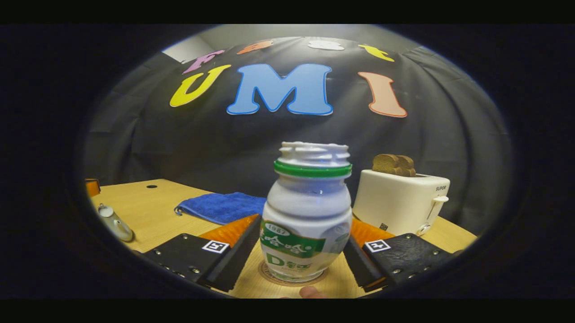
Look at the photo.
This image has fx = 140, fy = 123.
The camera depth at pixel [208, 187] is 45.4 centimetres.
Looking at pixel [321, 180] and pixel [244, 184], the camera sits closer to pixel [321, 180].
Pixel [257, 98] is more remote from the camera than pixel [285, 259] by 28.4 centimetres.
